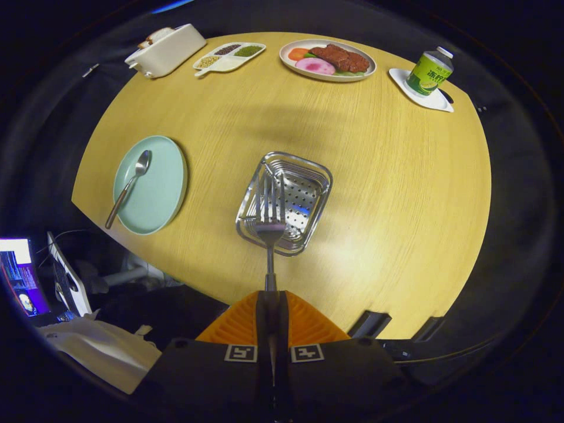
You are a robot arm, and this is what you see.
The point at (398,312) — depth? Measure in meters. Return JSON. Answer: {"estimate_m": 0.246}
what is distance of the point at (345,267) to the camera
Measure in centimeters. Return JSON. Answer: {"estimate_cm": 26.3}
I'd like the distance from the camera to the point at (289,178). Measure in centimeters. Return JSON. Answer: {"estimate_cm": 25.5}
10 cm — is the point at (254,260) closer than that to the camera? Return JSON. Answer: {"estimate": false}
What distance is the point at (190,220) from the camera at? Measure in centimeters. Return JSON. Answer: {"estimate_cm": 29.9}
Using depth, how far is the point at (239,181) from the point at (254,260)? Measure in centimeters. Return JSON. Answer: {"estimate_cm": 14.1}
